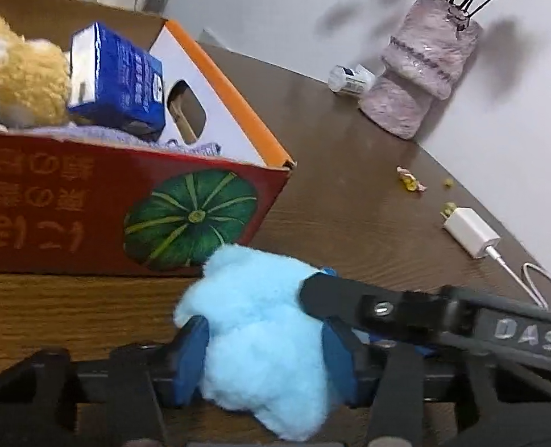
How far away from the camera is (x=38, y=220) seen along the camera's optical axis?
13.9cm

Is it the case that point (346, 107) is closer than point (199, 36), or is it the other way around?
point (346, 107)

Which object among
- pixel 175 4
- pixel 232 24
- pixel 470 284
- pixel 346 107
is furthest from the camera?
pixel 175 4

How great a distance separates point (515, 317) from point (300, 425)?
0.08m

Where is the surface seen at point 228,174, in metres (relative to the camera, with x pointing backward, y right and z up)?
(-0.168, -0.019, 0.020)

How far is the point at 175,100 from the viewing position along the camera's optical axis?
280 millimetres

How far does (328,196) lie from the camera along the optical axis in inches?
14.06

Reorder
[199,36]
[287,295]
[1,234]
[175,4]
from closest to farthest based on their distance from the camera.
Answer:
1. [1,234]
2. [287,295]
3. [199,36]
4. [175,4]

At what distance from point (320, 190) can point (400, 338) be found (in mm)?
230

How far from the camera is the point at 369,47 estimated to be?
82.8 centimetres

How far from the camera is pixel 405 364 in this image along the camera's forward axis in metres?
0.09

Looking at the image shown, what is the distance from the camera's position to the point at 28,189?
128 millimetres

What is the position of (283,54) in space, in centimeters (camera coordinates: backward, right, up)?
(-105.5, 2.2, 44.4)

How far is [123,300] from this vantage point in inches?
6.82

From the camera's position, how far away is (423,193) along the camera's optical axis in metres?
0.50

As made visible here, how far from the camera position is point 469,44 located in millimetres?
578

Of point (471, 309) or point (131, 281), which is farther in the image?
point (131, 281)

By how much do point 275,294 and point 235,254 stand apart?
2.9cm

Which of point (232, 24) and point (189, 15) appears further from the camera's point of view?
point (189, 15)

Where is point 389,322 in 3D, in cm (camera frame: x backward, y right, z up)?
(-14.2, 4.0, -3.4)

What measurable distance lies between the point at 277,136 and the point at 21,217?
0.992 feet

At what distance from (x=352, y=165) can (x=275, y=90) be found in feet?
0.57

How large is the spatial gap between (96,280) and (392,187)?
0.36 metres
